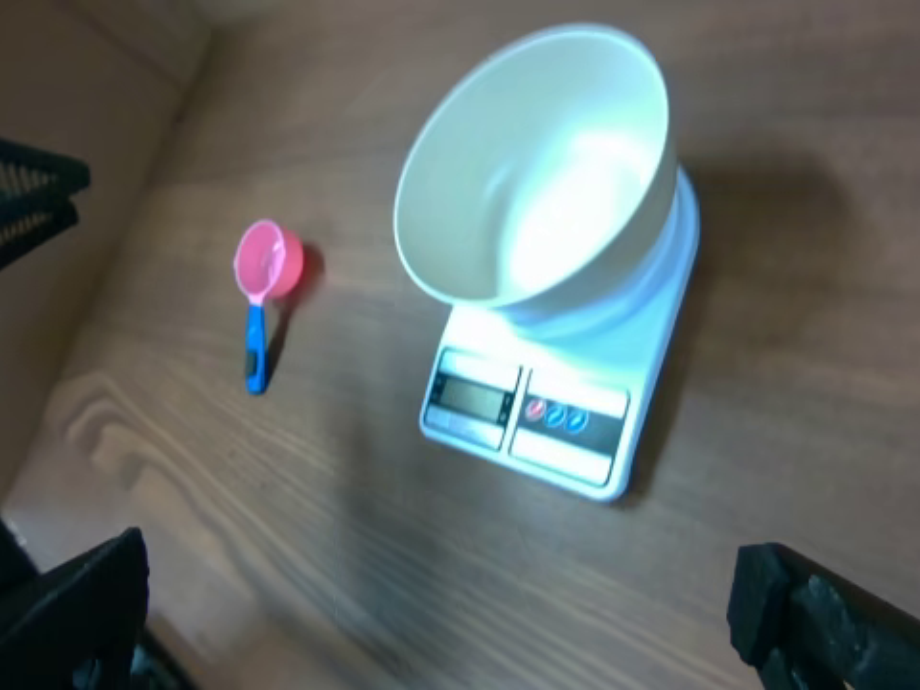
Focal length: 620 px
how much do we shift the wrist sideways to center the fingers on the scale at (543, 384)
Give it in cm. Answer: right: 5.4 cm
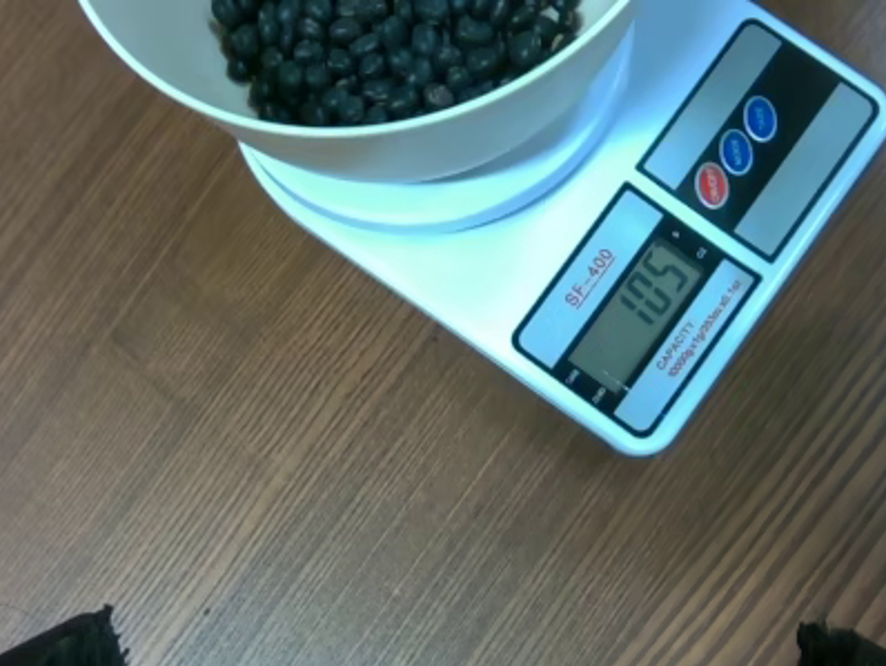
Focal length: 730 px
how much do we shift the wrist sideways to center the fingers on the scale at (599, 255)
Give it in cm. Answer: right: 4.1 cm
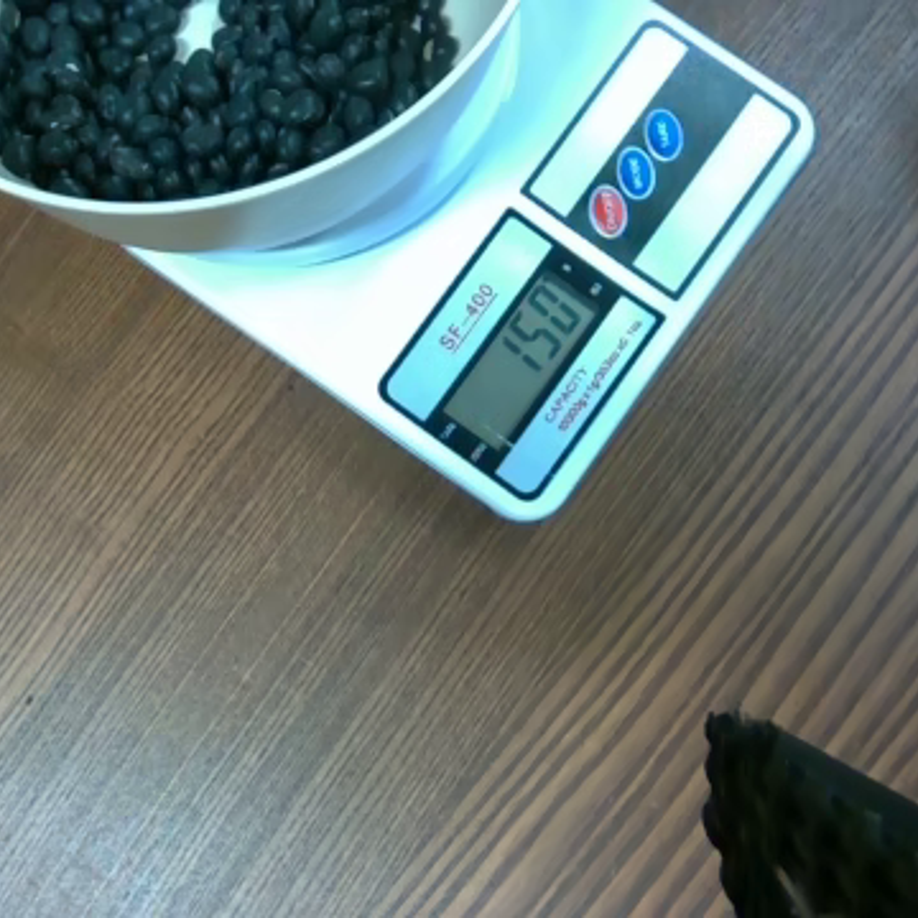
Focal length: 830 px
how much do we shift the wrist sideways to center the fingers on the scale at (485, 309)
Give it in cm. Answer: right: 4.3 cm
